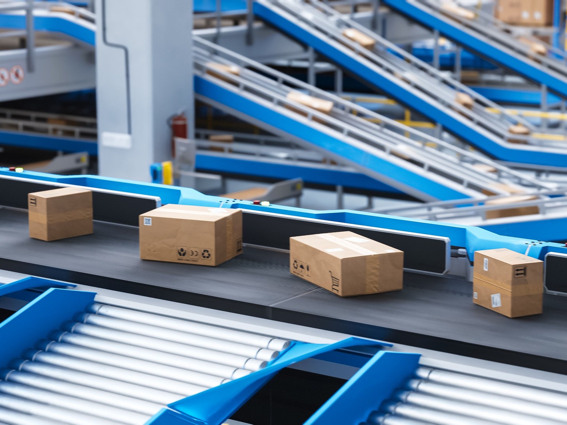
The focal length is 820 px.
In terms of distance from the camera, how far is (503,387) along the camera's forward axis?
9.19 feet

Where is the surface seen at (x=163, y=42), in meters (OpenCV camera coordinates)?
(-1.33, -1.90, 9.11)

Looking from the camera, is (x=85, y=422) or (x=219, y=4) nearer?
(x=85, y=422)

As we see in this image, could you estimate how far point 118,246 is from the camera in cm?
414

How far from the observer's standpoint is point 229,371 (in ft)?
10.0

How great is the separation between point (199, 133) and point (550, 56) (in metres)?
7.15

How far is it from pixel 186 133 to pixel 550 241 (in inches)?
167

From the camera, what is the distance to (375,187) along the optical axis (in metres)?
10.2

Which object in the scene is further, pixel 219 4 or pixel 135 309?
pixel 219 4

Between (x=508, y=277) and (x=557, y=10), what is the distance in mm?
16266

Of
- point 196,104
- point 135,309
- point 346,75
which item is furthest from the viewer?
point 346,75

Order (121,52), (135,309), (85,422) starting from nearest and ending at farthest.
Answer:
(85,422)
(135,309)
(121,52)

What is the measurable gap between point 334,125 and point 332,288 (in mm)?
6593

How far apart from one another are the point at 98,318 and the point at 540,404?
185 centimetres

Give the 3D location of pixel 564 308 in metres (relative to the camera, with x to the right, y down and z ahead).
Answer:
(1.13, 0.39, 3.29)

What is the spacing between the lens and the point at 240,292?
343cm

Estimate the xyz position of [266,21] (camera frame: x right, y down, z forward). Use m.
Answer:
(-0.25, -2.90, 12.41)

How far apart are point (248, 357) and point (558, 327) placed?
3.86 ft

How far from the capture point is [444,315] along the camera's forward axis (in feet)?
10.5

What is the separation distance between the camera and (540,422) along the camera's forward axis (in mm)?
2644

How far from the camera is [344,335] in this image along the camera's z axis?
313 cm

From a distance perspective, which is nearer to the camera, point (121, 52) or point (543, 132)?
point (121, 52)

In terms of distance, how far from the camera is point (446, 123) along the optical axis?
11.6 meters
